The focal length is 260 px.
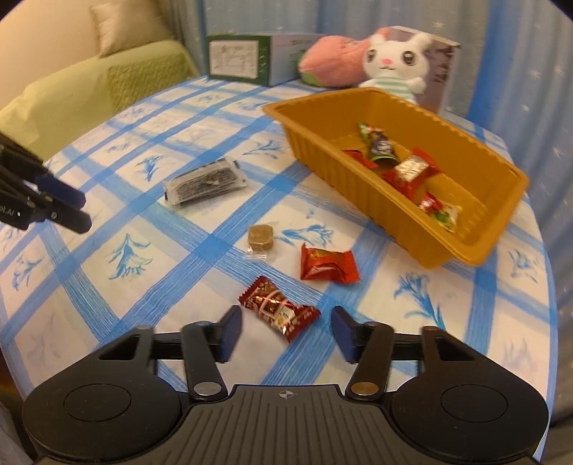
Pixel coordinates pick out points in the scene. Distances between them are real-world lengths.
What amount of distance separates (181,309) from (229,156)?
21.5 centimetres

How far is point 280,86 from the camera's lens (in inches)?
20.97

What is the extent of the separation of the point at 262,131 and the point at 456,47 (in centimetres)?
42.2

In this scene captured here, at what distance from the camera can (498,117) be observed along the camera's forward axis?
1.528 feet

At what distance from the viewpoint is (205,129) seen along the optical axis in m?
0.38

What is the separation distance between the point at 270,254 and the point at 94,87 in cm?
135.7

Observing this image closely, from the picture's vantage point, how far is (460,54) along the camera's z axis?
0.41 m

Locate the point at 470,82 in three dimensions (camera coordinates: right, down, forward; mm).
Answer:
(467, -415, 456)

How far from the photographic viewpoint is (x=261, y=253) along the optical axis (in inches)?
8.95

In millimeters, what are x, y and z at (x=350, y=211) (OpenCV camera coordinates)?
(66, -37, 263)

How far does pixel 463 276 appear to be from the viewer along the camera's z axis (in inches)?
8.31

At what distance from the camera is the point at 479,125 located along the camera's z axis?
1.678 ft

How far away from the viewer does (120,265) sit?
0.701 feet

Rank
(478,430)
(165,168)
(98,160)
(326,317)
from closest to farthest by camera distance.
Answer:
(478,430)
(326,317)
(165,168)
(98,160)

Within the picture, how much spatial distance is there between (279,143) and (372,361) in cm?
33.0

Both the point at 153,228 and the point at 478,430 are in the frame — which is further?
the point at 153,228

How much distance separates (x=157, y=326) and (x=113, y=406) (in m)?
0.15

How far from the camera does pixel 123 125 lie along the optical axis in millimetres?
420

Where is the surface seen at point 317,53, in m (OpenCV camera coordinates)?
(0.068, -0.411, 0.458)

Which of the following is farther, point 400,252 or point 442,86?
point 442,86

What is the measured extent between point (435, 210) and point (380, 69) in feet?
0.97

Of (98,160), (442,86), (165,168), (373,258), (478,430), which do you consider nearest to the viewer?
(478,430)

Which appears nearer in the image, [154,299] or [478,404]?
[478,404]
